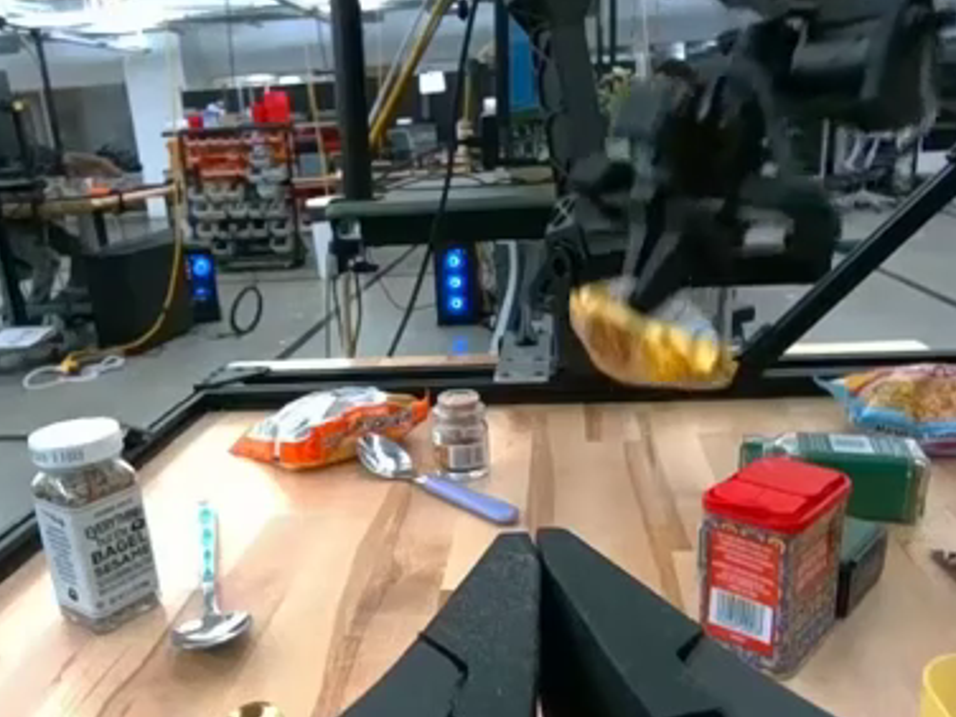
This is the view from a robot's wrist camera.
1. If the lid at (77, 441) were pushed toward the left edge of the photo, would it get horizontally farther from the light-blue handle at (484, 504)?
Yes
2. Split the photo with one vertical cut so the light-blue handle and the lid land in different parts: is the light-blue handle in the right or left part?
Right
